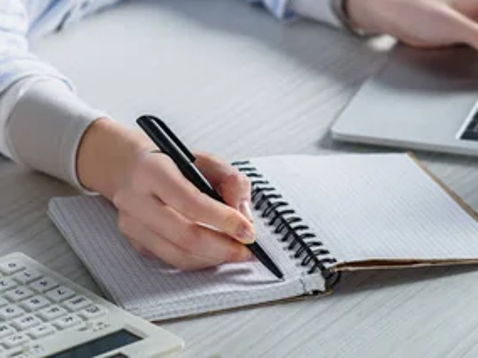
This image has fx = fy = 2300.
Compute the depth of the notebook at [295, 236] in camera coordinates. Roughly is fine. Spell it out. five feet
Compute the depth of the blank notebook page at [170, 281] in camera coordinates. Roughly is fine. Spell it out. five feet
